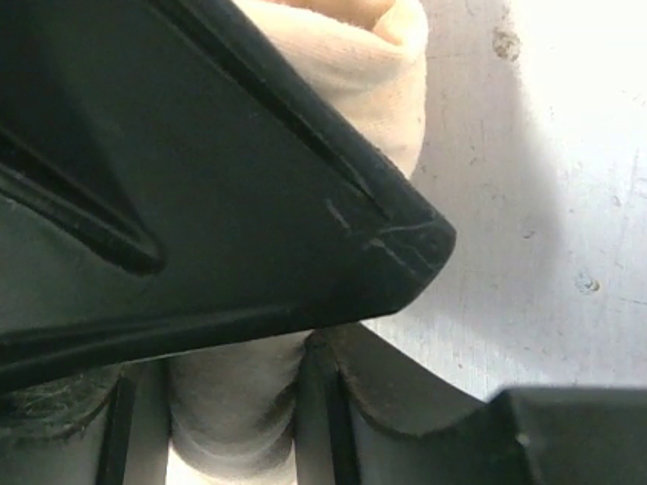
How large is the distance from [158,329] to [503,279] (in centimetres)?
8.0

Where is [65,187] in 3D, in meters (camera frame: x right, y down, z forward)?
(-0.024, -0.005, 0.058)

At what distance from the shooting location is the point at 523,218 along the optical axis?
0.123 metres

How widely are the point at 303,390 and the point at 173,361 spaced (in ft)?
0.071

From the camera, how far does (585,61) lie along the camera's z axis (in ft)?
0.346

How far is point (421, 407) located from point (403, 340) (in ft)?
0.259

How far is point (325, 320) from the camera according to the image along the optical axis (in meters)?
0.076

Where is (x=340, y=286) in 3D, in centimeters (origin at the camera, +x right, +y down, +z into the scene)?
(0.2, 0.5, 7.4)

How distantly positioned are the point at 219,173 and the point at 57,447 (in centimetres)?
2.8

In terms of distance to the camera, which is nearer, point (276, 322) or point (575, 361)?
point (276, 322)

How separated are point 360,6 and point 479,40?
1.10 inches

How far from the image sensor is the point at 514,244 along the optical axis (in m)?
0.127

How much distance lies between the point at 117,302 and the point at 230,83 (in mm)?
25

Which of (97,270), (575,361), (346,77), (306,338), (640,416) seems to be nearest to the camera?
(640,416)

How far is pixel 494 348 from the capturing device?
0.457 feet

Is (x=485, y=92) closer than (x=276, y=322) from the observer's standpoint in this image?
No

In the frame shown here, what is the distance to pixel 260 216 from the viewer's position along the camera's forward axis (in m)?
0.067

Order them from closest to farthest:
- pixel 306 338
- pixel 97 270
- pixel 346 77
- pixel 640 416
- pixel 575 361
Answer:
pixel 640 416 < pixel 97 270 < pixel 346 77 < pixel 306 338 < pixel 575 361

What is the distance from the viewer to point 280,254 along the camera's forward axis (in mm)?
70

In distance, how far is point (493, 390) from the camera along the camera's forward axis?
144 millimetres

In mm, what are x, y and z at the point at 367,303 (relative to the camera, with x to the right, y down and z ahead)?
(5, 7, 76)

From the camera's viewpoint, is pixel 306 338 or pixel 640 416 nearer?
pixel 640 416

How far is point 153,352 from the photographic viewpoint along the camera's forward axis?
0.234ft
